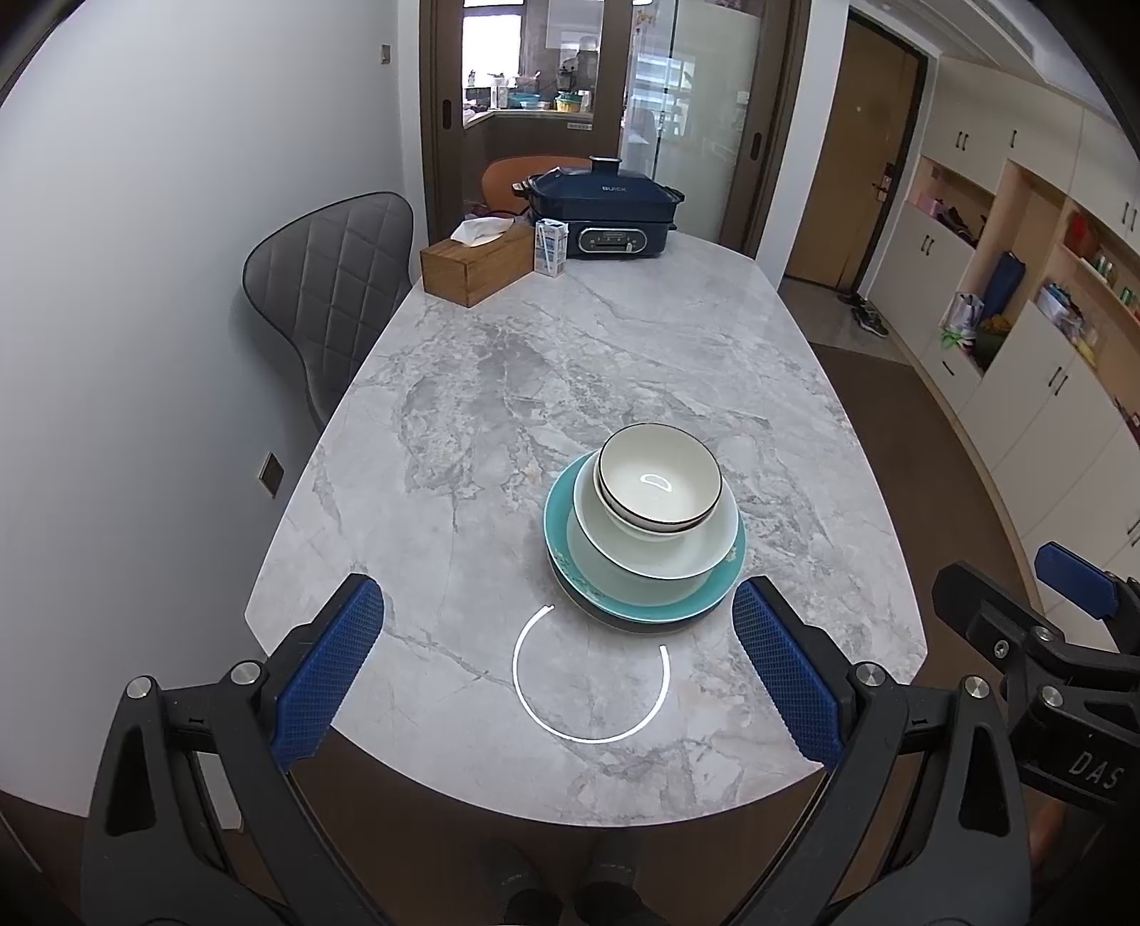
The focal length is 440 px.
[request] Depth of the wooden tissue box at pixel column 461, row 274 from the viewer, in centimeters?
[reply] 72.6 cm
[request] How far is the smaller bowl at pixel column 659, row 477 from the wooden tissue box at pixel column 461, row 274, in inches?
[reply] 21.2 in
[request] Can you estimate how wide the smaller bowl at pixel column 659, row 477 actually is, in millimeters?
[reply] 118 mm
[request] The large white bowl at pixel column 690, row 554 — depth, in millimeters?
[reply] 387 mm
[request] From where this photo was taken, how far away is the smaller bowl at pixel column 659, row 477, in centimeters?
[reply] 40.9 cm
